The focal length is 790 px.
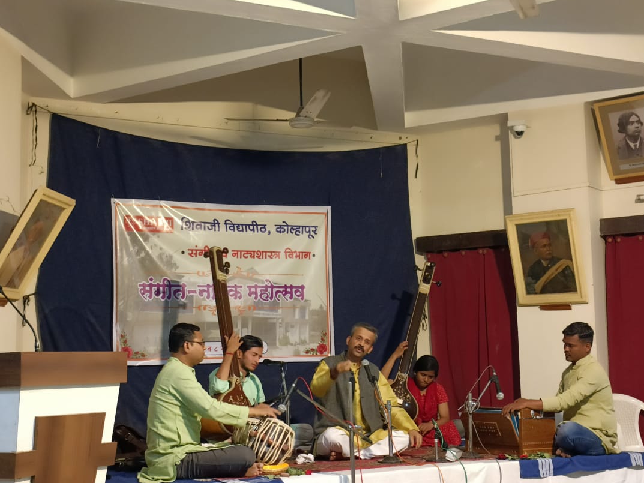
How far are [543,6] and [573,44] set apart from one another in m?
0.36

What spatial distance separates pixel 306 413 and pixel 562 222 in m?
2.91

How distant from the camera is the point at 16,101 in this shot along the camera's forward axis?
5.77 meters

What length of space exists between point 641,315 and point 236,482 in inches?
155

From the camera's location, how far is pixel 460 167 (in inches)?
315

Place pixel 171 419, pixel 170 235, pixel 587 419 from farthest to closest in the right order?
pixel 170 235 → pixel 587 419 → pixel 171 419

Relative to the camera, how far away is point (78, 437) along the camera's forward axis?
3.42 metres

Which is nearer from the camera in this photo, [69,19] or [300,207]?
[69,19]

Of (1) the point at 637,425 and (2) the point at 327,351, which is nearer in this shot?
(1) the point at 637,425

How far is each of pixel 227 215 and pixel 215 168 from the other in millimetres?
454

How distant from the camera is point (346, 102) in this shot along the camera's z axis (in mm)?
8091

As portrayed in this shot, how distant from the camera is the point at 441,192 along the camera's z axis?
26.7 ft

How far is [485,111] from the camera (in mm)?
7422

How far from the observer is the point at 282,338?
24.4ft

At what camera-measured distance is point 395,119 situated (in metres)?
7.71

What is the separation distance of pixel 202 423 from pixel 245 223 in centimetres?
244

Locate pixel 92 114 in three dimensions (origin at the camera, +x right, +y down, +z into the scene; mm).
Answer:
(-1992, -1100, 6894)

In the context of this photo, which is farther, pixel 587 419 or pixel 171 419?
pixel 587 419

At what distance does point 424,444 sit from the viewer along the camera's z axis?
6349mm

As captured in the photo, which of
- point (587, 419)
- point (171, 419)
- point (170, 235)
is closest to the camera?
point (171, 419)

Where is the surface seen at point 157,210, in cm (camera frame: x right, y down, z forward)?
(-147, -28, 710)

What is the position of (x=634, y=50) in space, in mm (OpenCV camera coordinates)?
(2406, -1471, 6082)

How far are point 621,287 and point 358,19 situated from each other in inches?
131
